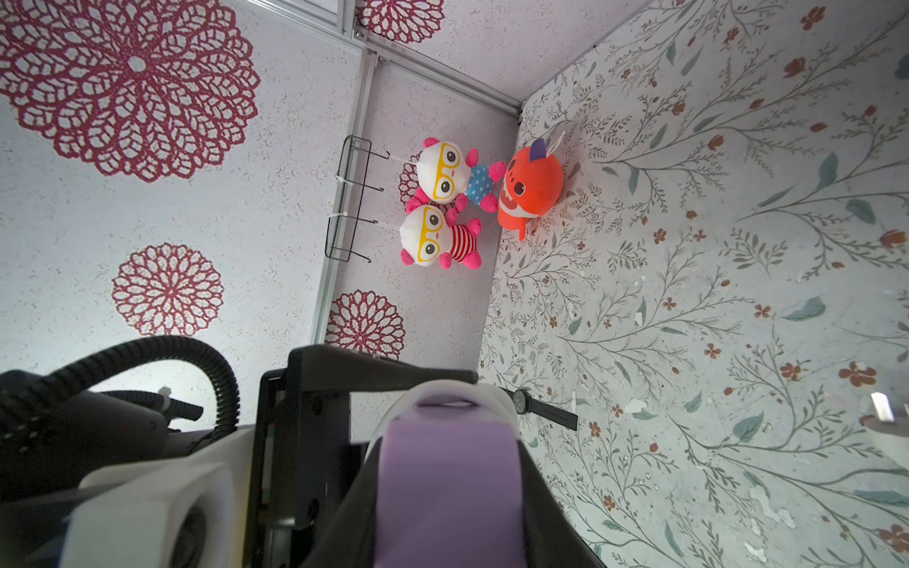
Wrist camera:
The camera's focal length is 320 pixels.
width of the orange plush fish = 100 millimetres
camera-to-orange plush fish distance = 524 millimetres
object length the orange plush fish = 162 millimetres
